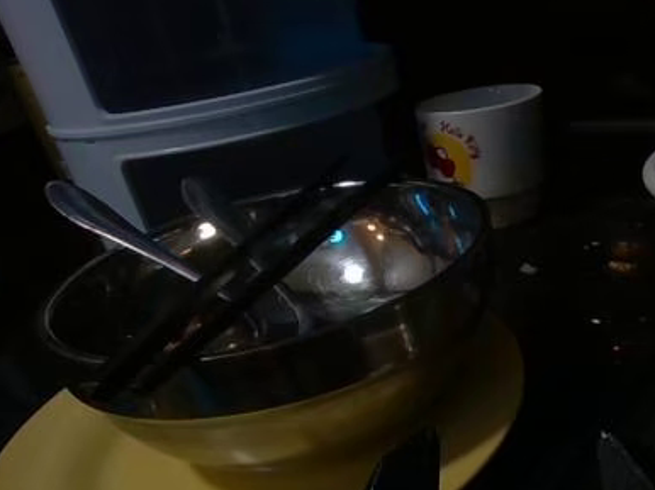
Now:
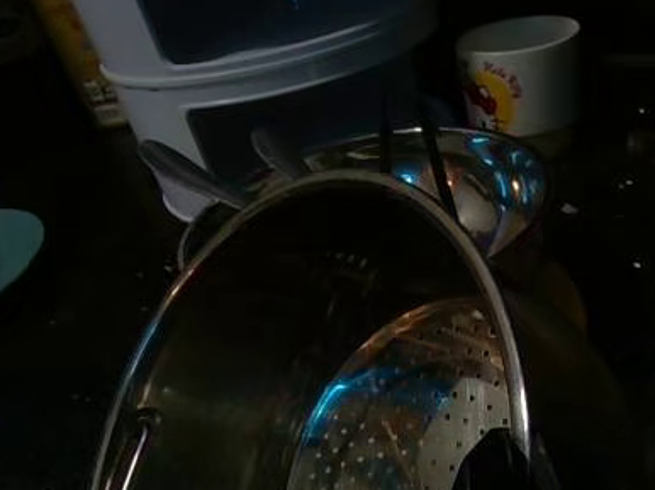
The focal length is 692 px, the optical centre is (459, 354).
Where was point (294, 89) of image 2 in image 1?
[234, 139]
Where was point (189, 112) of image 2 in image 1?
[124, 163]
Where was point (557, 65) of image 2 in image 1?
[517, 126]
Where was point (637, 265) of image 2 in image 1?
[595, 321]
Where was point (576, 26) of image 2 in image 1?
[538, 90]
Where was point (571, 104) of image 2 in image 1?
[534, 167]
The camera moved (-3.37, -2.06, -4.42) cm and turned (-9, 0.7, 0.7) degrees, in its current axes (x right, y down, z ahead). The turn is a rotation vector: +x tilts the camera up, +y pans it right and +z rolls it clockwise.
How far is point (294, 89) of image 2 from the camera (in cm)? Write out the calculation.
Same point in image 1: (234, 139)
Lens distortion: small
With the camera's turn undone = (234, 139) rotated by (9, -0.7, -0.7) degrees = (206, 14)
Disparity in x = 206 - 294 = -88 px
Pixels from centre = 206 - 459 = -253 px
Depth = (focal length × move right - pixels from centre × move ahead) / disparity = (692 × (-3.37) - (-253) × (-4.42)) / (-88) = (-2332.04 - 1118.26) / (-88) = -3450.3 / (-88) = 39.2 cm
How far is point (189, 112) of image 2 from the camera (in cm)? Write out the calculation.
Same point in image 1: (124, 163)
Lens distortion: small
With the camera's turn undone = (124, 163) rotated by (9, -0.7, -0.7) degrees = (90, 43)
Disparity in x = 90 - 189 = -99 px
Pixels from centre = 90 - 459 = -369 px
Depth = (focal length × move right - pixels from centre × move ahead) / disparity = (692 × (-3.37) - (-369) × (-4.42)) / (-99) = (-2332.04 - 1630.98) / (-99) = -3963.02 / (-99) = 40.0 cm
